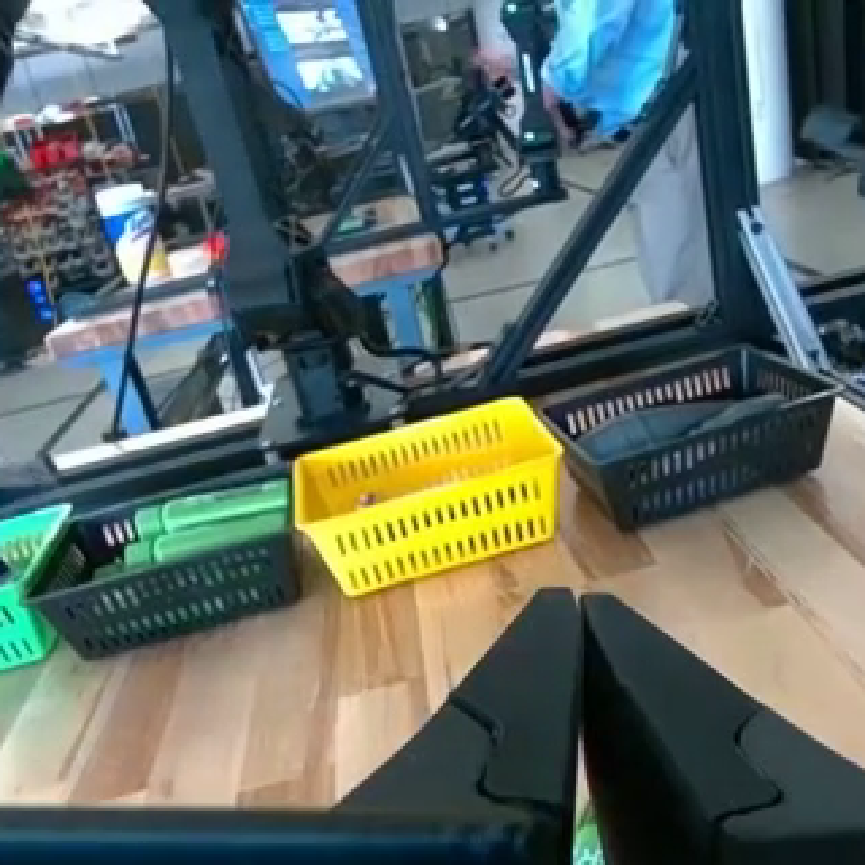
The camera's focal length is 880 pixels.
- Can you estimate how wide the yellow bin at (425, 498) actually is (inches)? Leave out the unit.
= 5.7
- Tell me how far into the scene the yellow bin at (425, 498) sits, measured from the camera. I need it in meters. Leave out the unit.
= 0.483
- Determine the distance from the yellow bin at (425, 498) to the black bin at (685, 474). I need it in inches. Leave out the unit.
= 5.9
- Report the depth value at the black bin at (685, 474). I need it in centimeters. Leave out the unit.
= 50.3
